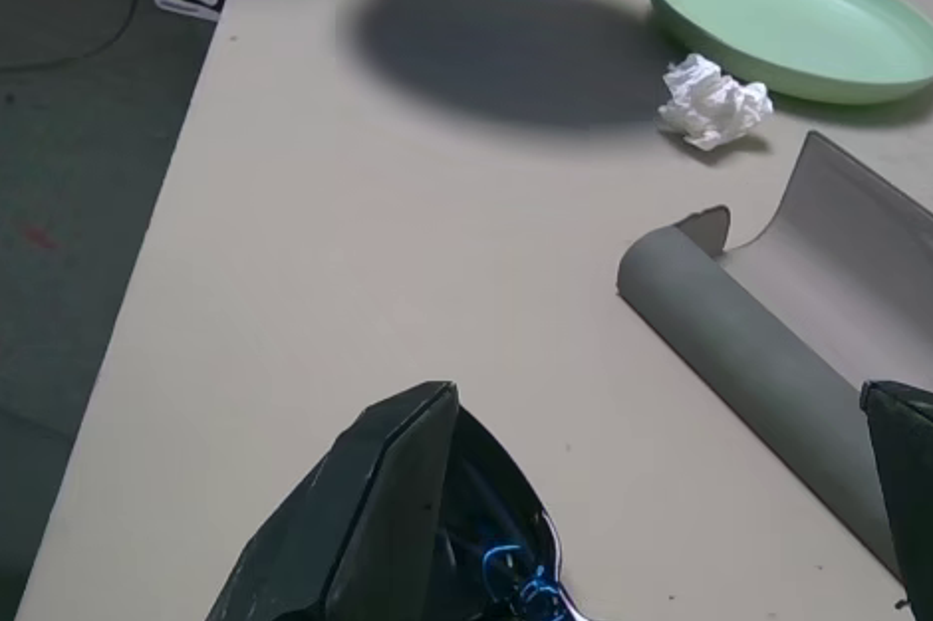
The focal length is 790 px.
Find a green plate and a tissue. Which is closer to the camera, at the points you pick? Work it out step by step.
Green plate: pixel (785, 20), depth ≈ 49.7 cm
Tissue: pixel (711, 110), depth ≈ 36.1 cm
Compare the depths: 36.1 < 49.7
Closer: tissue
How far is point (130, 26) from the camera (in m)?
1.75
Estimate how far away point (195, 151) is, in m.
0.29
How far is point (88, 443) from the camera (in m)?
0.20
